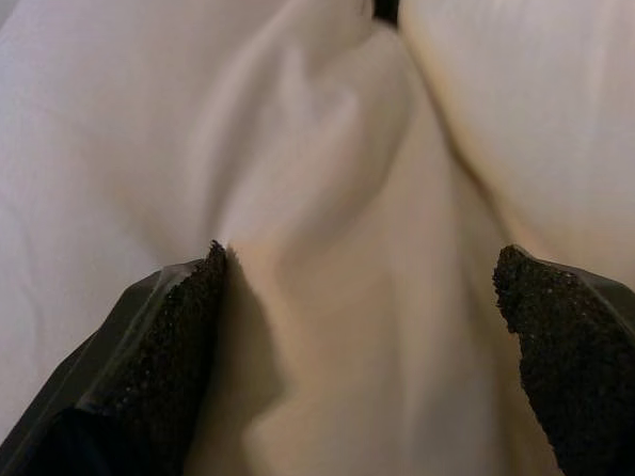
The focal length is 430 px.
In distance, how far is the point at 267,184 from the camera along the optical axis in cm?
11.2

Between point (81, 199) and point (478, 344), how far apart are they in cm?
9.7

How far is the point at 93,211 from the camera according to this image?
99mm

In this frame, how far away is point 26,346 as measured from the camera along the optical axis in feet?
0.279

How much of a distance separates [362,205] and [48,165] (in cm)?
7.8

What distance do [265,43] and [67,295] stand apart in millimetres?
95

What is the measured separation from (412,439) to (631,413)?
0.037 meters

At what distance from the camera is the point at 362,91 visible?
0.133m

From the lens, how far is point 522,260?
0.307ft

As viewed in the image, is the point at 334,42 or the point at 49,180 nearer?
the point at 49,180

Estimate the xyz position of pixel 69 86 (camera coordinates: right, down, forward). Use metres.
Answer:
(-0.065, -0.040, 0.112)

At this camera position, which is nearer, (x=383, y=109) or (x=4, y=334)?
(x=4, y=334)

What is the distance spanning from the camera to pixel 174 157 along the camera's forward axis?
11.4 cm

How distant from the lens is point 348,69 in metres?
0.139

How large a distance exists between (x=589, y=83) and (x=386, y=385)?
0.090 m

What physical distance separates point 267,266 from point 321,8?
109 millimetres

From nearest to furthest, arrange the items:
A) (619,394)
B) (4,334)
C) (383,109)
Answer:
(619,394)
(4,334)
(383,109)

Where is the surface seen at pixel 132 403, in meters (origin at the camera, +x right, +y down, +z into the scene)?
(-0.027, 0.024, 0.063)

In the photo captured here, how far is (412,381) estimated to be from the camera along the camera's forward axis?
0.089 metres

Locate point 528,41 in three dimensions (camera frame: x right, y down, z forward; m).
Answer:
(0.062, -0.058, 0.126)

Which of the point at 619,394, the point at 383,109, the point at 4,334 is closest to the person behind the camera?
the point at 619,394

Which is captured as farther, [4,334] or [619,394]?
[4,334]

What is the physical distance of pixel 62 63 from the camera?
11.5 cm
